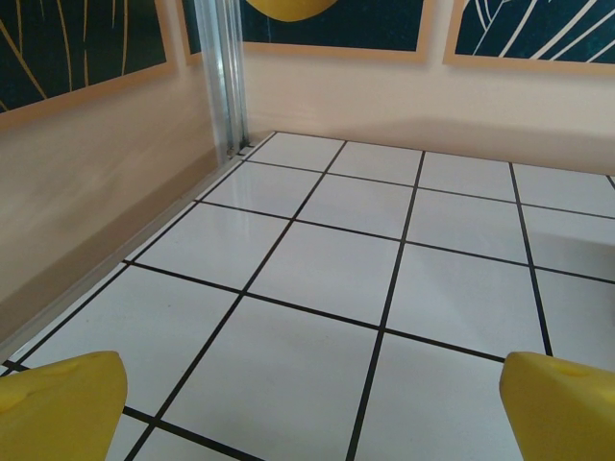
### Guess how far the spot at pixel (66,403) is from the lens. Tell me briefly.
I'd estimate 0.073 m.

### Estimate depth: the spot at pixel (207,299). Tell me briefly.
The camera is 0.267 m from the spot at pixel (207,299).

### The spot at pixel (316,173) and the spot at pixel (510,350): distance? Tell me briefly.
Roughly 0.265 m in a straight line.

### Could you estimate how far the spot at pixel (110,157) is from the camera? Tell me briefly.
Maybe 0.361 m.

### distance the spot at pixel (207,299) and the spot at pixel (110,157)
Tell me briefly.
Roughly 0.192 m in a straight line.

### How far off is the spot at pixel (316,173) from whoever took this picture? Tell me briefly.
It's 0.426 m away.

